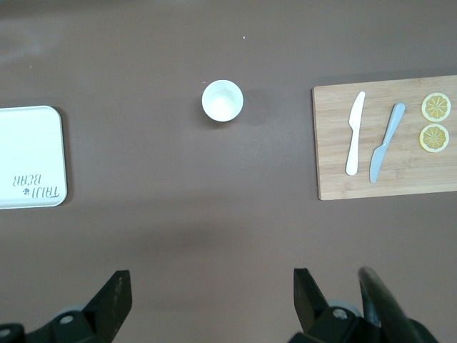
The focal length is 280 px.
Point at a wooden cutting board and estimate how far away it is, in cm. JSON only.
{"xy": [411, 171], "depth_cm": 57.8}
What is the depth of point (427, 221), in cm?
59.5
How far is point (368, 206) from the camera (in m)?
0.597
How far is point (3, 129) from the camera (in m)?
0.607
